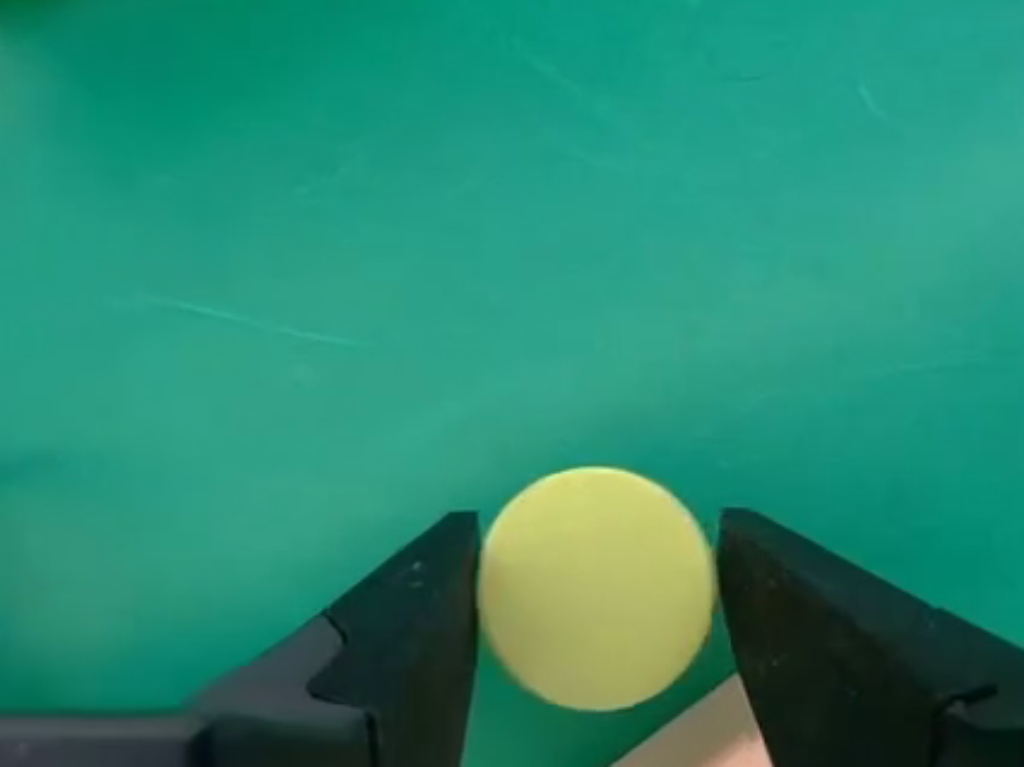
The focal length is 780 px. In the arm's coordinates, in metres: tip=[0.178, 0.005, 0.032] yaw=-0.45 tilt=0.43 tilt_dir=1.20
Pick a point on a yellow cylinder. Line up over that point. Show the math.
Yellow cylinder: pixel (592, 585)
Going straight down, the gripper lands at: (597, 549)
Error right in the image ≈ 0.000 m
Error up in the image ≈ -0.004 m
Image right, in the arm's axes = (cos(yaw), sin(yaw)) = (cos(-0.45), sin(-0.45)) = (0.900, -0.435)
Image up, in the arm's axes = (-sin(yaw), cos(yaw)) = (0.435, 0.900)
Move = error right × image right + error up × image up = 0.000 × (0.900, -0.435) + (-0.004) × (0.435, 0.900) = (-0.002, -0.004) m
New position = tip + move = (0.178, 0.005) + (-0.002, -0.004) = (0.176, 0.001) m
Length of the move = √((-0.002)² + (-0.004)²) = 0.004 m
Lined up already (within 0.02 m)? 0.004 < 0.02, so yes
